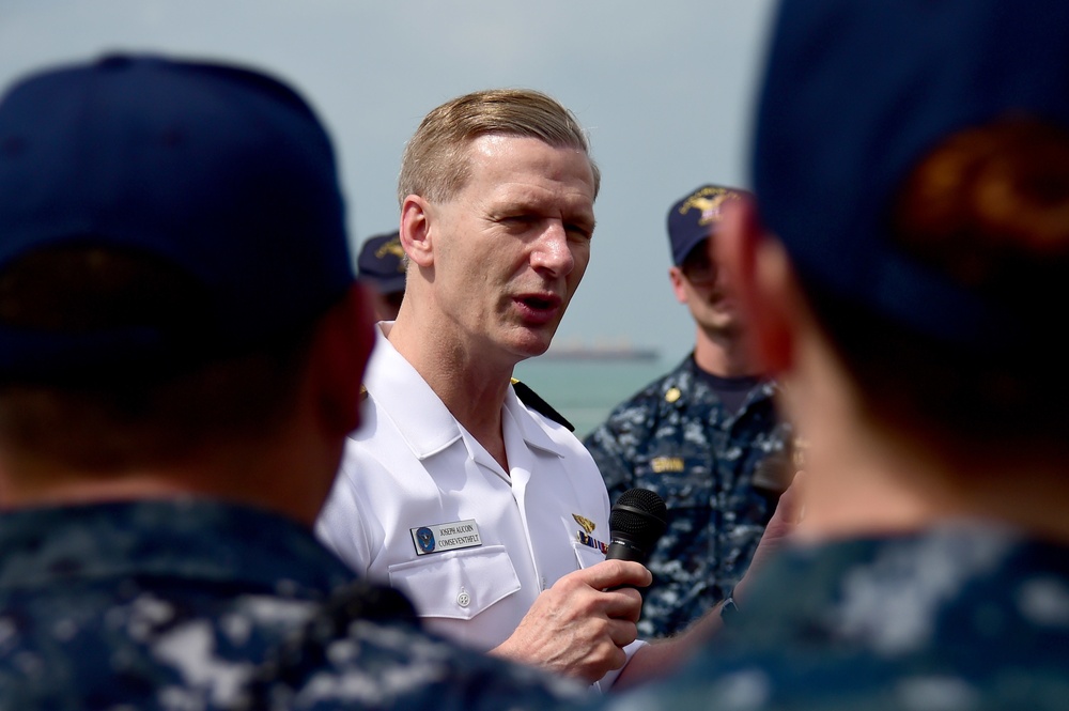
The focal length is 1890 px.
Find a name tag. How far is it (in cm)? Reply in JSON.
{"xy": [446, 537], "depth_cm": 189.3}
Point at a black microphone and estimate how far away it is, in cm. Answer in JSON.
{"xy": [636, 525], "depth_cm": 202.4}
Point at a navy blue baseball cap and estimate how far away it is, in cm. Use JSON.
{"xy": [696, 218], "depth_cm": 309.2}
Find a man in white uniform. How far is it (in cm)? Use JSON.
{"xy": [467, 419], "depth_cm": 206.5}
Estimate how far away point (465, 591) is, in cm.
188.4
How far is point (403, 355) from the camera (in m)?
2.08
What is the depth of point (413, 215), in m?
2.15
